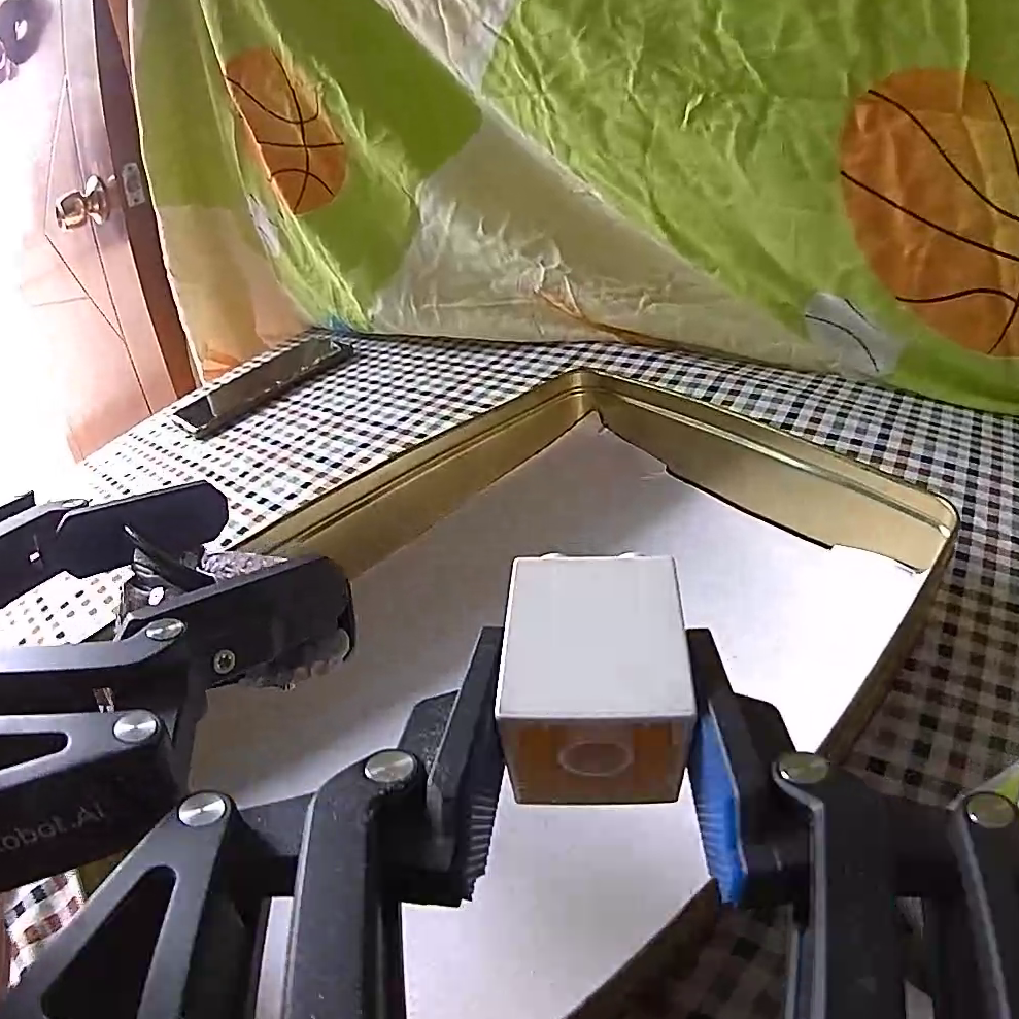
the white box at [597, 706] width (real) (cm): 3
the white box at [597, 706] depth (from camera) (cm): 9
